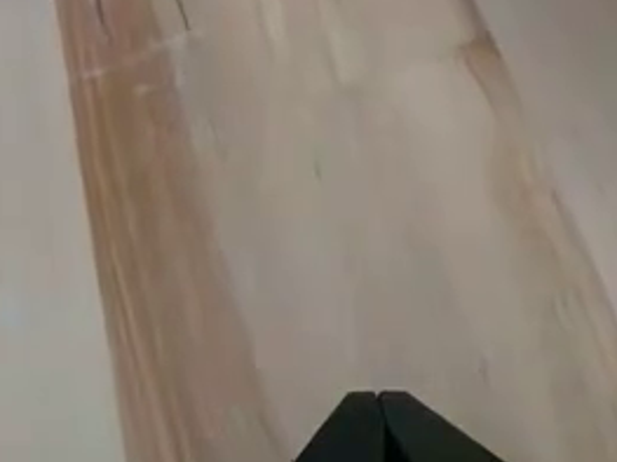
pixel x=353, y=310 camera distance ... 5.7 in.
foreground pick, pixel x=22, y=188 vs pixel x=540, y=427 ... Pixel x=540, y=427.
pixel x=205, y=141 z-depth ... 6.6 in.
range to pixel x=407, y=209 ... 6.0 in.
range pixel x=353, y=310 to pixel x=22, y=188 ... 3.2 in.
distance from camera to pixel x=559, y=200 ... 5.8 in.
